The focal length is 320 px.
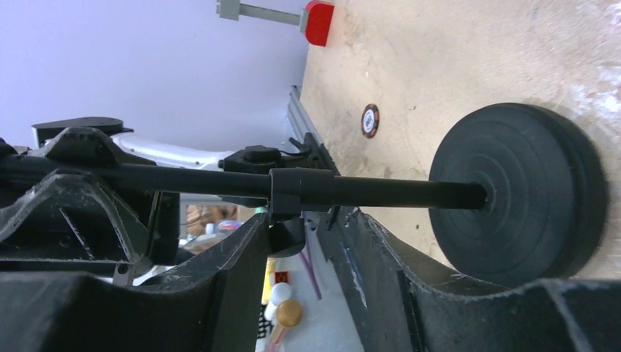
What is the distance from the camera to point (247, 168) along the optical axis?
44.8 cm

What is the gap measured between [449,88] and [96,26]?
637mm

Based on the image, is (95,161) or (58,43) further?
(58,43)

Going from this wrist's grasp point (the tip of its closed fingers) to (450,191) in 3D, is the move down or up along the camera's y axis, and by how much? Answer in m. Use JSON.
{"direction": "up", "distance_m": 0.020}

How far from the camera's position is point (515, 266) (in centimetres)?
17.6

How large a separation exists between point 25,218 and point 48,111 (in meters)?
0.639

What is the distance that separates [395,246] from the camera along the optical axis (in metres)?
0.098

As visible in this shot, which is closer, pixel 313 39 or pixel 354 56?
pixel 354 56

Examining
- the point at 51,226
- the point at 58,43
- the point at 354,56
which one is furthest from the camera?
the point at 58,43

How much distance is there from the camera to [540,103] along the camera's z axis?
179 mm

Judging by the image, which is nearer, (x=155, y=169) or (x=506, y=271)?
(x=155, y=169)

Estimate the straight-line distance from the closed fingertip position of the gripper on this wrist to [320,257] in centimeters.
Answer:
37.7

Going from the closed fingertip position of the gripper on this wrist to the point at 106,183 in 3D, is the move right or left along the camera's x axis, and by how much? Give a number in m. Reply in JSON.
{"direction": "left", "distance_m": 0.090}

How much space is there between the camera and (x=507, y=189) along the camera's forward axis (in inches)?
7.16

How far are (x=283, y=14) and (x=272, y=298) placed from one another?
52.0 cm

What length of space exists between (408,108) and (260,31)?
1.518ft

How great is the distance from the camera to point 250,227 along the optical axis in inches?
4.65

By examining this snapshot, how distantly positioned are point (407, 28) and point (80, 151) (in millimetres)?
288

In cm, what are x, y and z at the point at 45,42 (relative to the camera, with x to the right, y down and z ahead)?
(-49.1, -24.9, 57.0)

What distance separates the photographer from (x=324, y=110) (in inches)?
21.08

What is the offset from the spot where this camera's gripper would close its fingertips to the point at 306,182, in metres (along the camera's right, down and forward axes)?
(-0.003, -0.025, 0.007)

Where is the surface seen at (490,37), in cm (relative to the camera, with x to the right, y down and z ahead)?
(11.8, -9.7, 21.3)

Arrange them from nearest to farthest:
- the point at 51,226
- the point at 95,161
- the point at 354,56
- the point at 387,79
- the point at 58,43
the point at 95,161
the point at 51,226
the point at 387,79
the point at 354,56
the point at 58,43

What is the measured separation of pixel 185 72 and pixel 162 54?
5.2cm

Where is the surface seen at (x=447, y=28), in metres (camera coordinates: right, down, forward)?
(0.105, -0.121, 0.253)

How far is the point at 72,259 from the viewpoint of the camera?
0.176 meters

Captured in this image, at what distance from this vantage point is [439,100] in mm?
260
